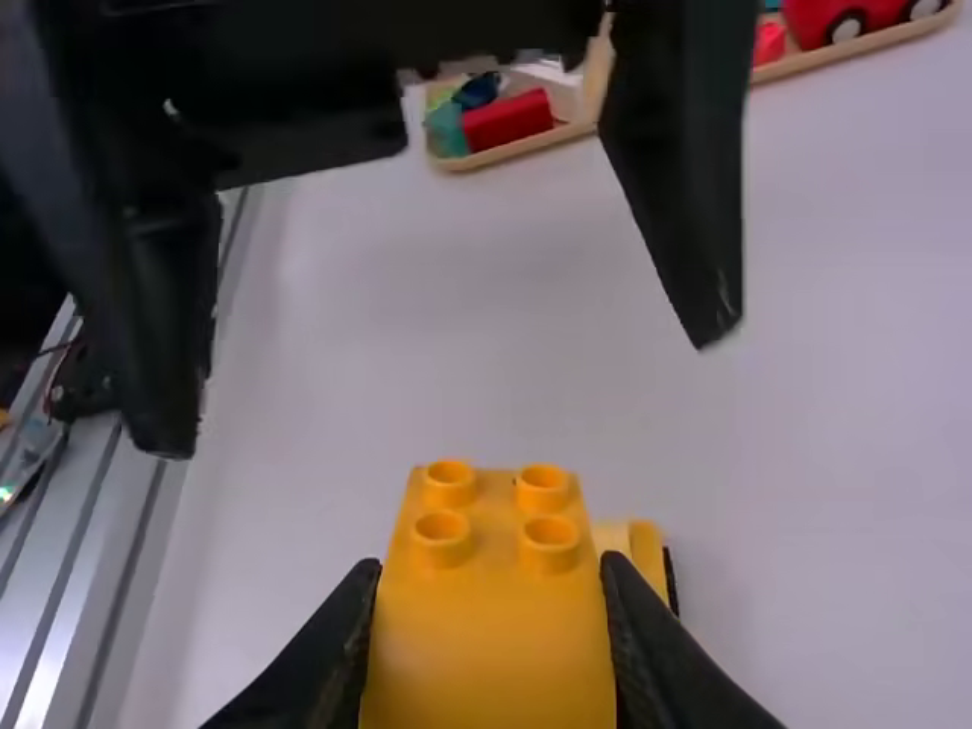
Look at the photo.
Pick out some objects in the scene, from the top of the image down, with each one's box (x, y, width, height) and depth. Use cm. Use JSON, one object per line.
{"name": "red block", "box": [462, 88, 92, 64], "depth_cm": 42.0}
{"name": "teal block", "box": [425, 102, 46, 56], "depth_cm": 43.2}
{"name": "yellow block", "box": [360, 462, 255, 267], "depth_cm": 7.6}

